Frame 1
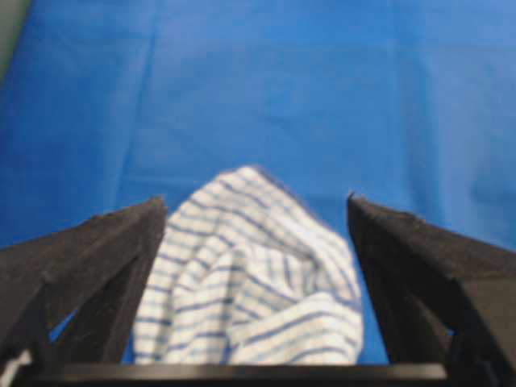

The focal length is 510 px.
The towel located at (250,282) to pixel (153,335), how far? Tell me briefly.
They're about 9.3 centimetres apart.

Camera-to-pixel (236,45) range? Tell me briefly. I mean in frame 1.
60.3 centimetres or so.

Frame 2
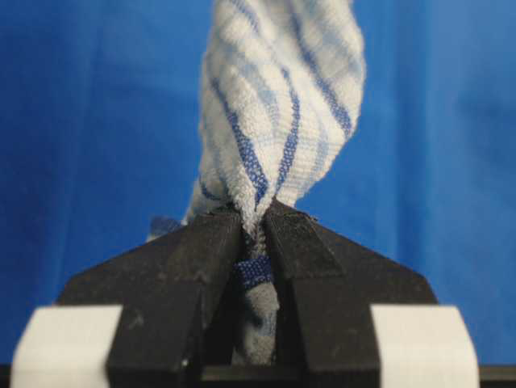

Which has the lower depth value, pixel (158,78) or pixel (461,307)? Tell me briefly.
Going with pixel (461,307).

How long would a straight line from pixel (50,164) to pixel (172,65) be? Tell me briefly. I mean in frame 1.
Approximately 17.8 centimetres.

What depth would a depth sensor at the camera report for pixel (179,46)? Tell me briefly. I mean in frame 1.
I'd say 60.8 centimetres.

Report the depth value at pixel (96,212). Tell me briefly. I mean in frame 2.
That's 45.1 centimetres.

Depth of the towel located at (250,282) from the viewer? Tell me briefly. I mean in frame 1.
Close to 44.2 centimetres.

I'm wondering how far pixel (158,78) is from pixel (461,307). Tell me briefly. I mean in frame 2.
approx 43.4 centimetres

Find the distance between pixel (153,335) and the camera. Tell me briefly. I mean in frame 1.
Somewhere near 43.5 centimetres.

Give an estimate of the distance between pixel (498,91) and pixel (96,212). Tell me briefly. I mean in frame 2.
Straight line: 38.7 centimetres.

